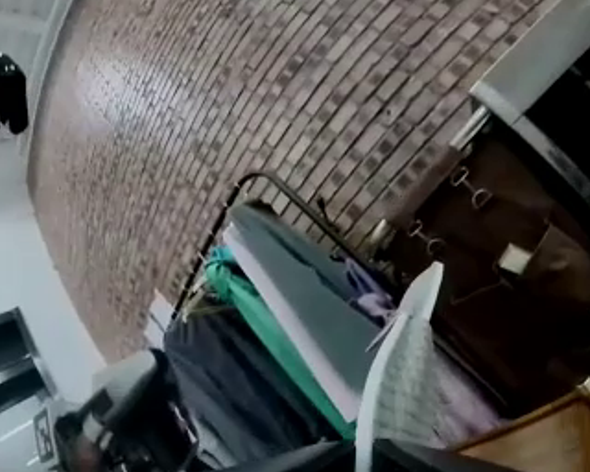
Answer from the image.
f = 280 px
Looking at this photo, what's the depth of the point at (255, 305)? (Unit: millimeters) around 626 millimeters
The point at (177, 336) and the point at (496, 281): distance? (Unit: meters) around 0.862 meters
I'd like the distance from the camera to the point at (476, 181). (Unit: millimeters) around 364 millimeters
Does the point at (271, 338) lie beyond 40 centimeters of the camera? yes
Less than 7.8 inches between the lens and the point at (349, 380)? no
